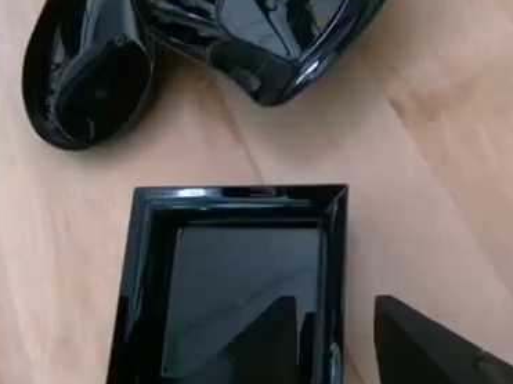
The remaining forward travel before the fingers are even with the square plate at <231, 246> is 20 mm.
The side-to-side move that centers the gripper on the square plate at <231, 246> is 29 mm left.
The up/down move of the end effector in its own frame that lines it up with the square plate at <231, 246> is 12 mm up.
